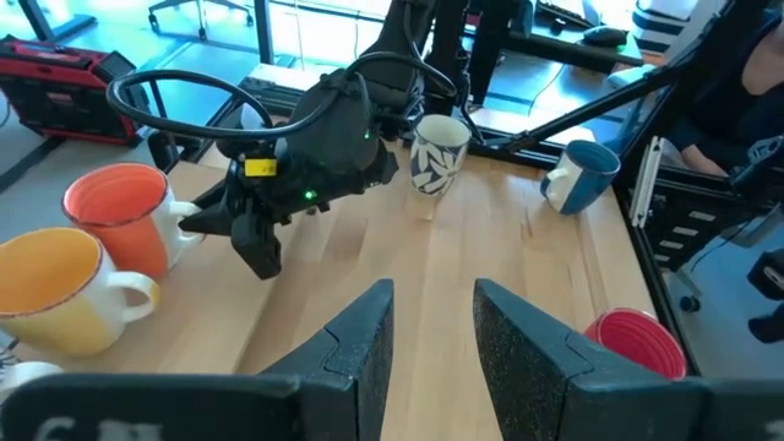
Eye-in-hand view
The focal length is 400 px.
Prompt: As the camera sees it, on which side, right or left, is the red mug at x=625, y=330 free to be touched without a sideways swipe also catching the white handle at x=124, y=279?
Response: right

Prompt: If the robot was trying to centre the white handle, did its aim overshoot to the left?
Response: no

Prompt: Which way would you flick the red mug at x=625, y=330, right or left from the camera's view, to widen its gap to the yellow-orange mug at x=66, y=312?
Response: right

